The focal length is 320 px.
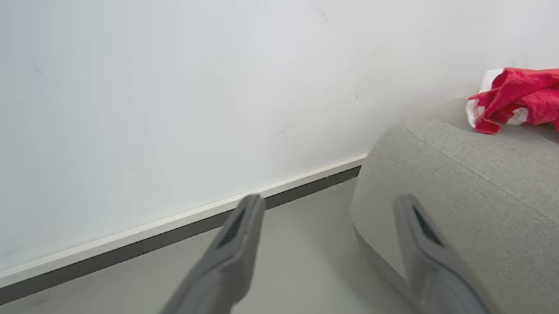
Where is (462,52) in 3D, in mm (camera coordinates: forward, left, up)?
(886, -528, 305)

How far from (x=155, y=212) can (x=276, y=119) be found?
11.74 inches

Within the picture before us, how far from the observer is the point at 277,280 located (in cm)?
63.0

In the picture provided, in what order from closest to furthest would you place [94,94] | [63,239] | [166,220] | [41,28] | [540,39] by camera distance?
[41,28] → [94,94] → [63,239] → [166,220] → [540,39]

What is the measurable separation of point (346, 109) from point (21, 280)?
701mm

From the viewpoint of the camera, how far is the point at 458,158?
425mm

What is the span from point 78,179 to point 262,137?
32.4 centimetres

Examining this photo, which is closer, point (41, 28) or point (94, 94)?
point (41, 28)

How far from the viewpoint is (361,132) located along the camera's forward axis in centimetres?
84.0

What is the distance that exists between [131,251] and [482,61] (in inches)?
43.15

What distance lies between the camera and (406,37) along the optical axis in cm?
74.4

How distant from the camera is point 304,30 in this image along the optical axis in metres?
0.60

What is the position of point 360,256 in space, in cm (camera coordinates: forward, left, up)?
(68.6, -17.9, -22.1)

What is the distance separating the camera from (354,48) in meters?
0.68

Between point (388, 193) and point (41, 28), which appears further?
point (388, 193)

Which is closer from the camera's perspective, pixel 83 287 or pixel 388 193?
pixel 388 193

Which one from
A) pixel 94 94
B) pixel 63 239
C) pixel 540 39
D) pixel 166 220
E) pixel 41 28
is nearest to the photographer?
pixel 41 28

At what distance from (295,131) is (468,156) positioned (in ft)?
1.24

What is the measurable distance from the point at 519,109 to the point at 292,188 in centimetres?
51.4

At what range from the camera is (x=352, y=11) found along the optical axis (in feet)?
2.08

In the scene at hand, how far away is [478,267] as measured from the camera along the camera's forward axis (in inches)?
15.13

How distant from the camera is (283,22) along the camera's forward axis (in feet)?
1.89

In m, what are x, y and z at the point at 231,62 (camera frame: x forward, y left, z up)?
(0.569, 0.079, 0.159)
